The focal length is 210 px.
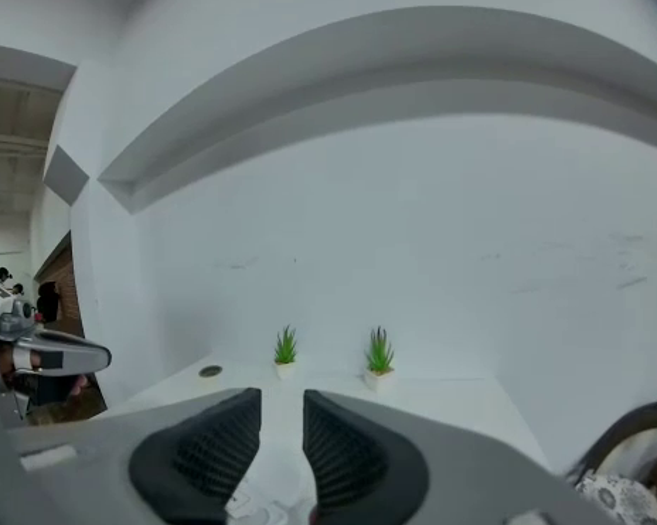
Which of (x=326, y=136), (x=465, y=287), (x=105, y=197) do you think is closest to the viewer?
(x=465, y=287)

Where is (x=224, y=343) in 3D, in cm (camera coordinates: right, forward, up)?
(-31.8, 57.9, -25.1)

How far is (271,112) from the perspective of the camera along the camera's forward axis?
0.51m

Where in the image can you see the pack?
[266,518]

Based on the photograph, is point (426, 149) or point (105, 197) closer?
point (426, 149)

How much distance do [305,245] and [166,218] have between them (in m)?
0.55

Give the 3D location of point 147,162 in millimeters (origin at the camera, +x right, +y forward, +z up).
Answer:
(-654, 597, 407)

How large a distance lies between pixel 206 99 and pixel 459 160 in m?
0.61

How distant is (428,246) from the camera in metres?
0.44

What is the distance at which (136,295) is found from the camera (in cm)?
68.3

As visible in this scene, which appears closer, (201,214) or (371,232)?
(371,232)

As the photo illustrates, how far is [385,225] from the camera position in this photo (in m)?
0.46

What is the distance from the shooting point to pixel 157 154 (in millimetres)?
580

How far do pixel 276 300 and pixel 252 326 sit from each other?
0.11 metres

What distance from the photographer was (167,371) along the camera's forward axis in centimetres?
68.2

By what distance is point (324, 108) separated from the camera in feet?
1.56

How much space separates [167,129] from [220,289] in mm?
524

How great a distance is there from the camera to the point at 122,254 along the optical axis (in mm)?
640
